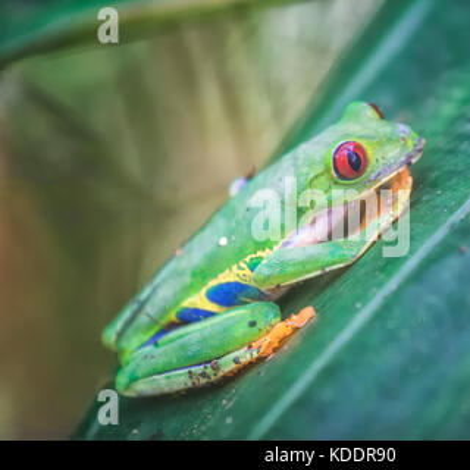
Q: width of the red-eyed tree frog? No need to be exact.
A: 18 mm
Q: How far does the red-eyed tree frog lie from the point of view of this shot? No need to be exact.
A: 96 mm
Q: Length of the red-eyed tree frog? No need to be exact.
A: 50 mm
